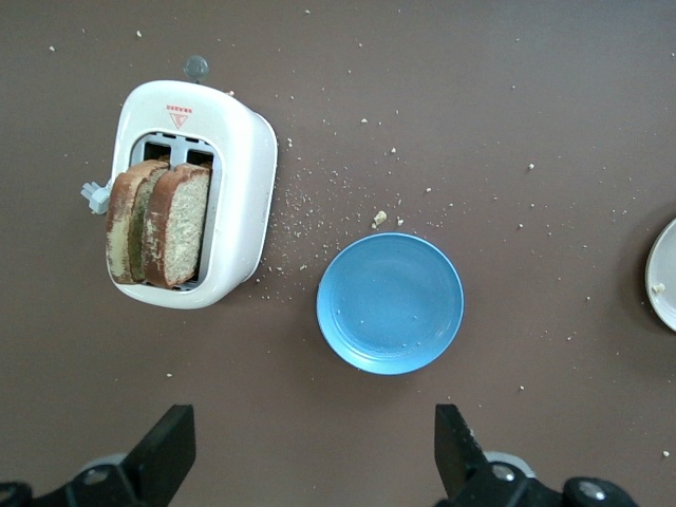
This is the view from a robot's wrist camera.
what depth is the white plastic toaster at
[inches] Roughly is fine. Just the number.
15
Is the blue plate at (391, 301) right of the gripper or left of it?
right
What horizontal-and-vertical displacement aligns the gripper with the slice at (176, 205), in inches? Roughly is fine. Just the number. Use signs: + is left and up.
5, 4
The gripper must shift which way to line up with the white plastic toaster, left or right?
left
